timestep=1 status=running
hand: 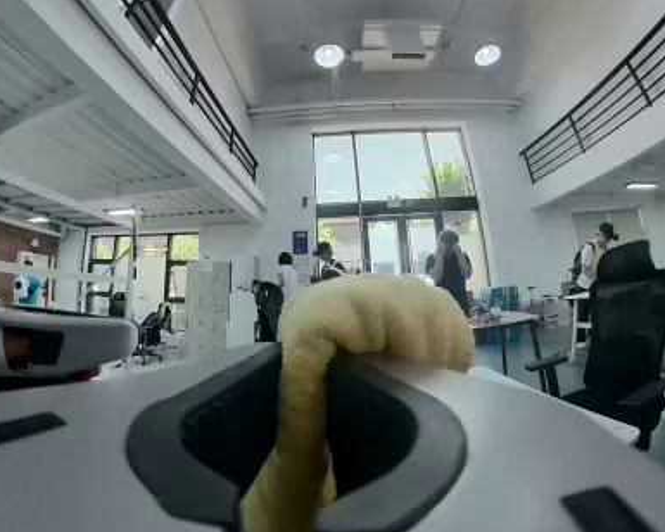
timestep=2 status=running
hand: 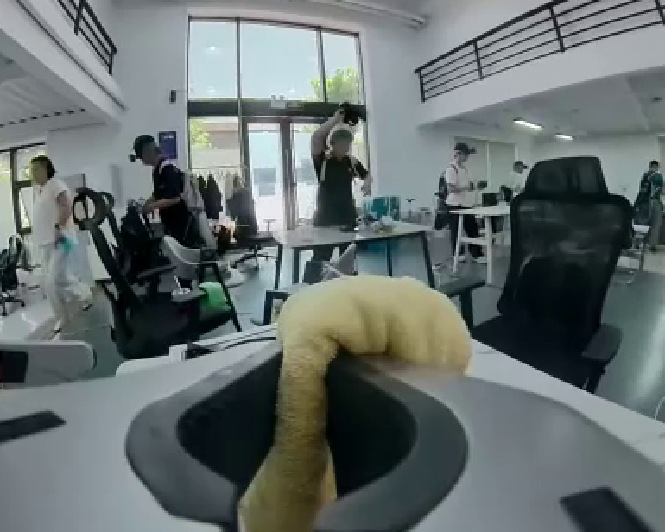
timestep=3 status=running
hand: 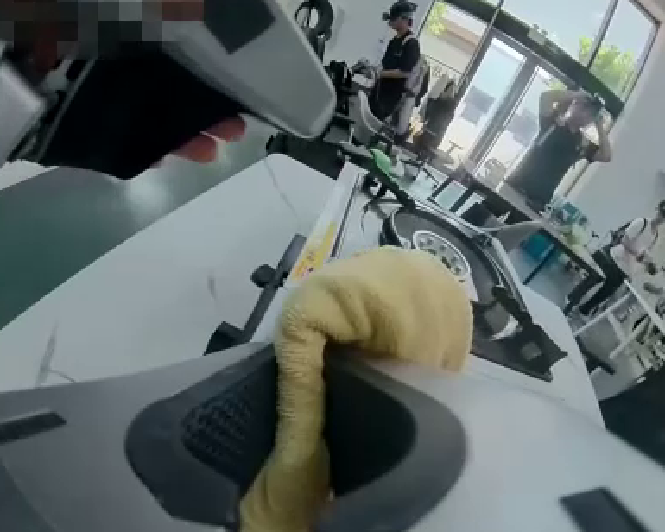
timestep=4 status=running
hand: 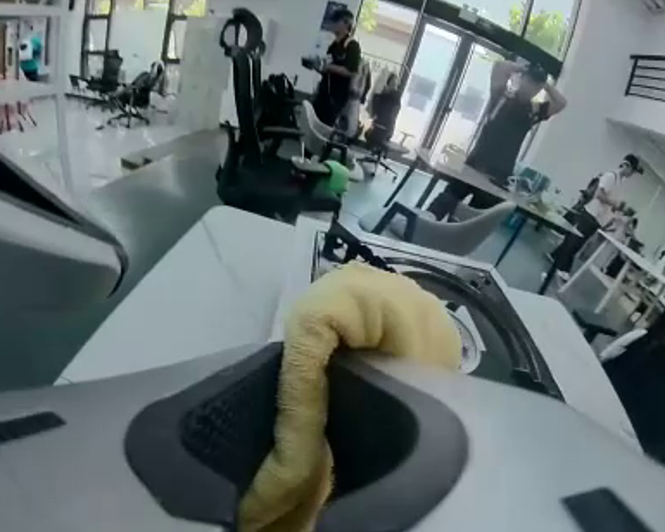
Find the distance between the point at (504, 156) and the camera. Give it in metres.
1.64 m.
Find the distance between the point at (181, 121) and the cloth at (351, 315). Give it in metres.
4.74 m.
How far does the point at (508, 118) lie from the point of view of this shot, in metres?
1.52 m.
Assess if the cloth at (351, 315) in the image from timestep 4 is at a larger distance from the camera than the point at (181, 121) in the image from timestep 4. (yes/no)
No.
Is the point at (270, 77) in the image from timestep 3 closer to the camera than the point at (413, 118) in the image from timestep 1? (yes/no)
Yes.
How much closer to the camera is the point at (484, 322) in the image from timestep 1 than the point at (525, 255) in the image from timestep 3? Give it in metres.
0.99 m.
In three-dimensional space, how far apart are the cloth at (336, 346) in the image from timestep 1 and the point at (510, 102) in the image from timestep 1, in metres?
7.00 m.
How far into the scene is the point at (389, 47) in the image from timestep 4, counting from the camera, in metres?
3.08 m.
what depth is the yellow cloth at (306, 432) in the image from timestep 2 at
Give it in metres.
0.10 m.
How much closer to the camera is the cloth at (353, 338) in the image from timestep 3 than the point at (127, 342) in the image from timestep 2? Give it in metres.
0.90 m.
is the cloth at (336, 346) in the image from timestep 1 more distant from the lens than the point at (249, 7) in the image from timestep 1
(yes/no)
No.
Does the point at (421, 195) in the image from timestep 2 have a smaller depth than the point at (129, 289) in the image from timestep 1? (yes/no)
No.
